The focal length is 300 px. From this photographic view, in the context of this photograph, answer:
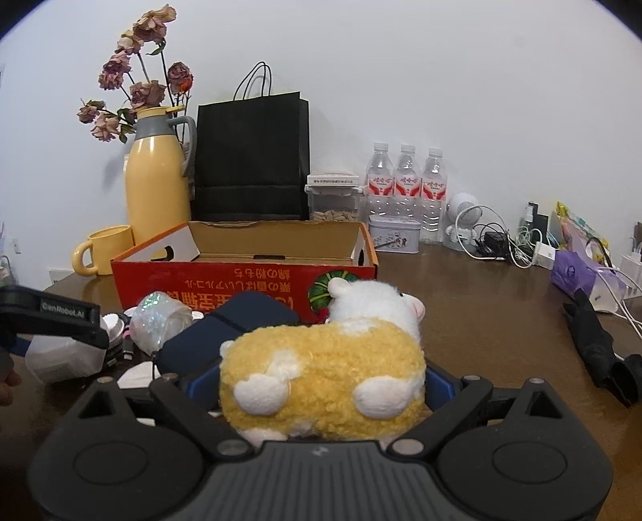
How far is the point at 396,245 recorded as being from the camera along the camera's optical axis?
578 mm

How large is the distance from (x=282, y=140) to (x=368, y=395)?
1.888ft

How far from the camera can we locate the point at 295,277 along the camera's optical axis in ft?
0.98

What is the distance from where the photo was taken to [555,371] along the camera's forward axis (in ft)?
0.75

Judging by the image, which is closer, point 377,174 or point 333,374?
point 333,374

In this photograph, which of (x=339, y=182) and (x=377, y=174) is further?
(x=377, y=174)

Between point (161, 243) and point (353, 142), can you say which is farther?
point (353, 142)

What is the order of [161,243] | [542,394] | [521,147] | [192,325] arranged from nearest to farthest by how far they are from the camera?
[542,394] → [192,325] → [161,243] → [521,147]

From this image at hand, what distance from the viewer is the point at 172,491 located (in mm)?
39

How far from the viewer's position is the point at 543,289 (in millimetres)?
422

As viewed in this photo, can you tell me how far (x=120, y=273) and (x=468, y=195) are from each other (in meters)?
0.68

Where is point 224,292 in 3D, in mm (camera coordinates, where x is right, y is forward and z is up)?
(-105, 312, -4)

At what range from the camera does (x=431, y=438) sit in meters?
0.06

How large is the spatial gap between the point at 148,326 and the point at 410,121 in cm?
66.4

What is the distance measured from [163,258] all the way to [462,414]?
0.47 m

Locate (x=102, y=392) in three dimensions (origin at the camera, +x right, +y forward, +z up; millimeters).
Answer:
(-65, 68, -31)

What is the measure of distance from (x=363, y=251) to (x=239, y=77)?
22.77 inches

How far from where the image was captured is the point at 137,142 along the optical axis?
0.45 m

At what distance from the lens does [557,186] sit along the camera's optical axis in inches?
22.72

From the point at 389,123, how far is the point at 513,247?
0.40m

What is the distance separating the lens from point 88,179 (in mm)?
750

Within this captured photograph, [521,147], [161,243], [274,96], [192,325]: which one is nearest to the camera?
[192,325]

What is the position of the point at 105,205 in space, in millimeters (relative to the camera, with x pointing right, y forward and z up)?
(-721, 780, 280)
